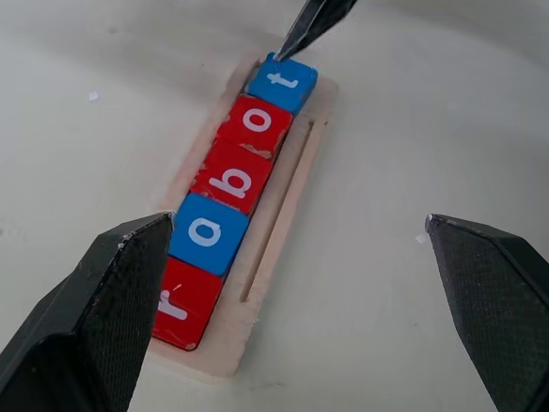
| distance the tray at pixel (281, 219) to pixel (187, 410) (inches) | 3.6 |
